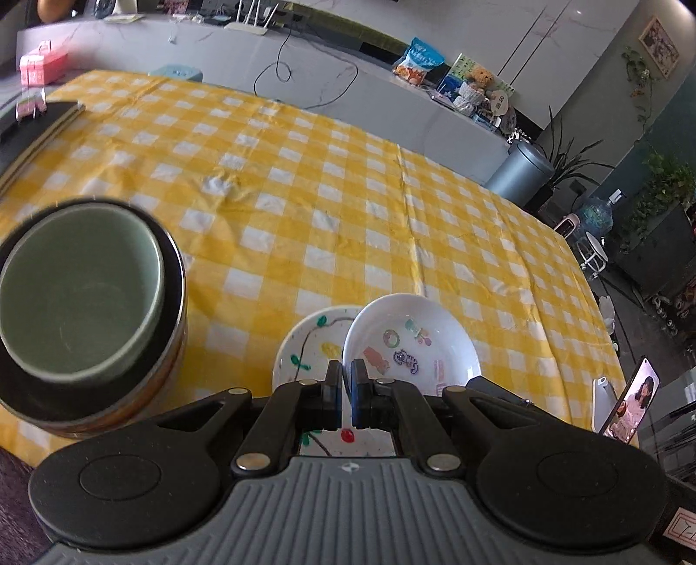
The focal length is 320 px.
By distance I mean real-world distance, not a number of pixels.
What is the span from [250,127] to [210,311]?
0.291m

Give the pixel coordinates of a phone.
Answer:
(631, 400)

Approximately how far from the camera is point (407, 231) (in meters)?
0.382

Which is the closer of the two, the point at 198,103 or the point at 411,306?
the point at 411,306

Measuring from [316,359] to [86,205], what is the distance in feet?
0.586

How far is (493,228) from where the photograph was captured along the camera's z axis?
49.6 cm

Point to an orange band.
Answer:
[130, 410]

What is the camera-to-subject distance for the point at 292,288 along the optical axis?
0.880 ft

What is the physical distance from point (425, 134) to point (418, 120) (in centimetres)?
8.3

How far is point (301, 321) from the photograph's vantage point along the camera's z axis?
0.230 metres

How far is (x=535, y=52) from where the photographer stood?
1156mm

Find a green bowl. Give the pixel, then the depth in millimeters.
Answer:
(78,296), 135 millimeters

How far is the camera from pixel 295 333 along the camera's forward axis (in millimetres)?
223

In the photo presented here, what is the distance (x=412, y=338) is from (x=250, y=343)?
115 mm

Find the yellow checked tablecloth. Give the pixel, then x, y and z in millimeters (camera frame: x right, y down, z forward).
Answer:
(348, 196), at (-1, -113, 377)

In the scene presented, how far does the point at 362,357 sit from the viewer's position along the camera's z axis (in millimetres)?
168

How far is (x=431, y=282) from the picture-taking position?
13.68 inches

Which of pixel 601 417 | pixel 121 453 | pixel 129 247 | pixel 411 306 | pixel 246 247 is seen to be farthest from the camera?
pixel 601 417

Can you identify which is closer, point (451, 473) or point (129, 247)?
point (451, 473)

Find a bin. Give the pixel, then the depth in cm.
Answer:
[518, 174], 135.9 cm

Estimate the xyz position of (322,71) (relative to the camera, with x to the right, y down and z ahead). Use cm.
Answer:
(-11.8, -95.4, 118.1)

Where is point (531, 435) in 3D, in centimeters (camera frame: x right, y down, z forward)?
(4.3, 3.4, 6.3)
